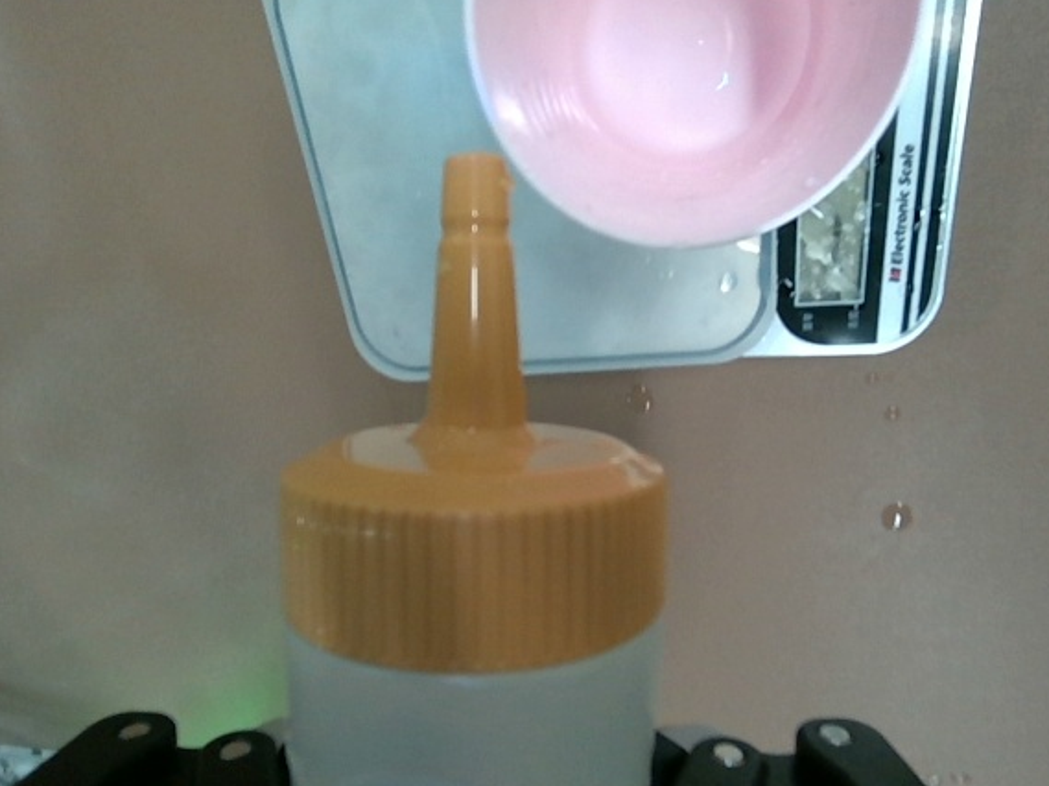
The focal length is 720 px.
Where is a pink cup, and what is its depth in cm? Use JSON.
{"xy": [675, 107], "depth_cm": 19.3}
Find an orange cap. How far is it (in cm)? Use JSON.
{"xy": [478, 537], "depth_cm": 8.9}
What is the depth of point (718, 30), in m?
0.19
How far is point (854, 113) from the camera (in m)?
0.13
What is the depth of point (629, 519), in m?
0.29
